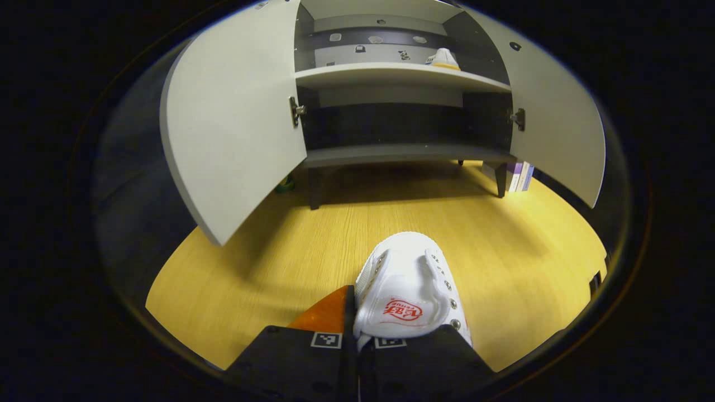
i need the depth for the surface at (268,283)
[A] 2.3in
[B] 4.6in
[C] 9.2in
C
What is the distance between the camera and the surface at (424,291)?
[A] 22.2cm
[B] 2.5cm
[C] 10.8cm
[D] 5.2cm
C
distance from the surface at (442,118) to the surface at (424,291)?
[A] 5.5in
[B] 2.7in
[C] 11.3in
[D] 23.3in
D
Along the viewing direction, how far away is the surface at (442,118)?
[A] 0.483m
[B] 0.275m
A
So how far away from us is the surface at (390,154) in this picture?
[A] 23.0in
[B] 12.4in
B
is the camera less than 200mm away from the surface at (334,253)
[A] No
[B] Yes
A
